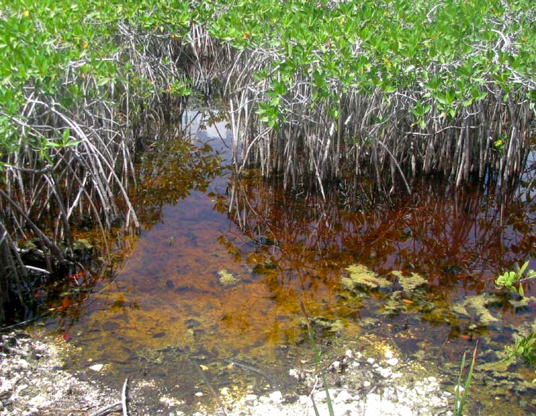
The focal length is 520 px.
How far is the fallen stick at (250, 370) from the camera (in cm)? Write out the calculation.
Opposite edges: (225, 358), (275, 382)
Actual span ≈ 26.0 cm
Apparent span = √((275 - 225)² + (382 - 358)²) = 55 px
Distance = focal length × actual span / apparent span = 520 × 26.0 / 55 = 245.8 cm
